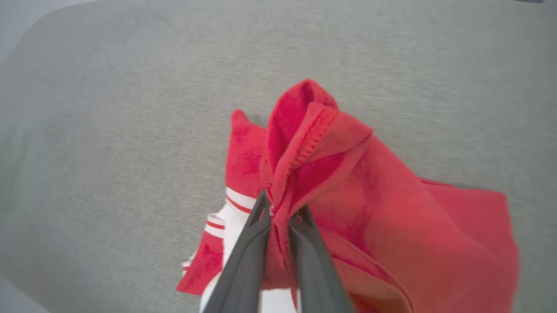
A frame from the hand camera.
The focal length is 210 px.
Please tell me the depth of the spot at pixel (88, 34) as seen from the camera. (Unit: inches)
About 14.4 in
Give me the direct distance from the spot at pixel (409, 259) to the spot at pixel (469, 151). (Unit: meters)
About 0.109 m
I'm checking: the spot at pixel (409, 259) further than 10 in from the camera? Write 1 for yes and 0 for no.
0
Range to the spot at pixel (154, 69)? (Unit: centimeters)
About 27.9 cm
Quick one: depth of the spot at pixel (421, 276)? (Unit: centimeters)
About 13.5 cm
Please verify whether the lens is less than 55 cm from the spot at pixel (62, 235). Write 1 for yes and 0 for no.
1
